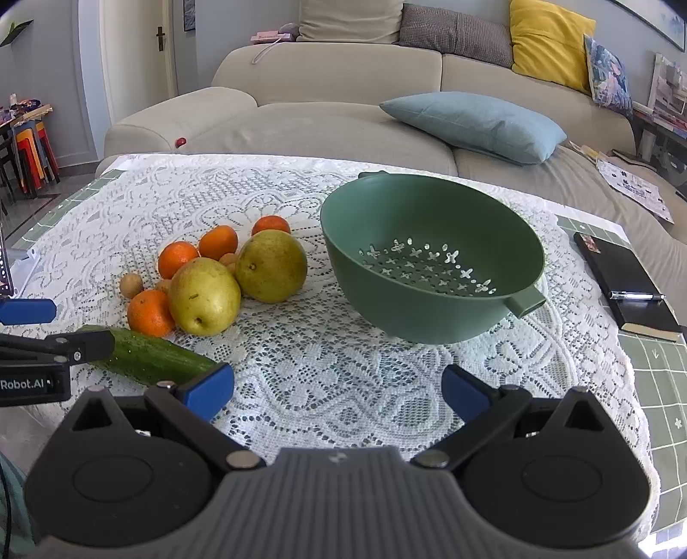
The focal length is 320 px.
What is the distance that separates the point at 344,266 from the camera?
22.5cm

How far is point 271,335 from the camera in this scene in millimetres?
266

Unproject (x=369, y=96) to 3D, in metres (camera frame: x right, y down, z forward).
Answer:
(0.120, -0.743, 1.082)

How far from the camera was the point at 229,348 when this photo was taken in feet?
0.83

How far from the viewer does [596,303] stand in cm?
30.3

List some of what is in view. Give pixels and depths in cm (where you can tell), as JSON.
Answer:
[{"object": "cucumber", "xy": [150, 357], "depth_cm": 19.8}, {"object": "empty green colander", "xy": [429, 258], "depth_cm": 35.0}, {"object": "black notebook", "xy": [627, 284]}]

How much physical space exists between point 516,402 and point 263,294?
0.22 m

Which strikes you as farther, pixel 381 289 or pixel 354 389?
pixel 354 389

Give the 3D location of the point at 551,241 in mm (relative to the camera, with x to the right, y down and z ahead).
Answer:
(319, -72, 404)

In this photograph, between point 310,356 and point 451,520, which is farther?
point 310,356

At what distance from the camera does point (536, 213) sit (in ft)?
1.53

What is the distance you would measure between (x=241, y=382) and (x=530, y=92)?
4.565 ft

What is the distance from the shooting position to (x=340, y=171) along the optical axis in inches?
20.93

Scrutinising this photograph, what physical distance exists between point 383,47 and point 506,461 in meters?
1.40

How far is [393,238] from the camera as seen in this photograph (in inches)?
13.90

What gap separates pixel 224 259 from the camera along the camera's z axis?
0.31 metres

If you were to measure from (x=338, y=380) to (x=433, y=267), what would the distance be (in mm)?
171

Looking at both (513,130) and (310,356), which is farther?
(513,130)
